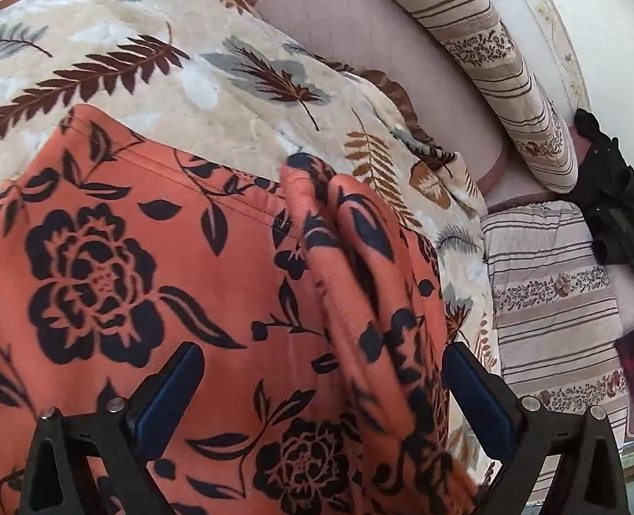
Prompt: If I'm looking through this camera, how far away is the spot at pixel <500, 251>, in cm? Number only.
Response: 57.4

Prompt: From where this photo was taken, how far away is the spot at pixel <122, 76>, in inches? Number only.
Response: 5.7

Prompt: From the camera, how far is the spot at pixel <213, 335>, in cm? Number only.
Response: 13.2

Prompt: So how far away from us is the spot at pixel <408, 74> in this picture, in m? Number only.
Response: 0.412

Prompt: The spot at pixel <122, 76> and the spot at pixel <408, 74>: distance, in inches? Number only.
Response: 17.9

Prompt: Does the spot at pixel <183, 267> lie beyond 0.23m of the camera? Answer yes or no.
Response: No

